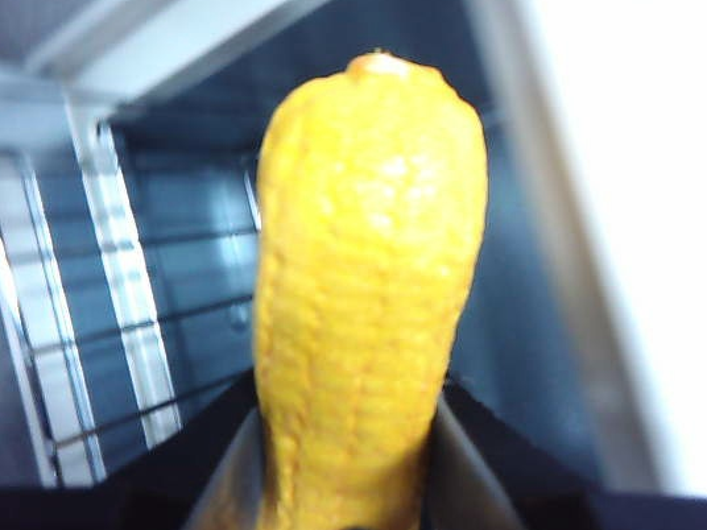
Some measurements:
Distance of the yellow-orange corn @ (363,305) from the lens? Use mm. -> ~83 mm
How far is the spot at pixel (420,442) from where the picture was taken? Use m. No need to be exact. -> ~0.10 m
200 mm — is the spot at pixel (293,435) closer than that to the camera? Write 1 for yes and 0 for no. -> 1
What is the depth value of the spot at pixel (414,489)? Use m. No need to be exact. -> ~0.10 m
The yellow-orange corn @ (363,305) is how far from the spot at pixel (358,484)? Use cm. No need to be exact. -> ~3 cm
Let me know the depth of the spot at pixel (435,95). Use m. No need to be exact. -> ~0.08 m
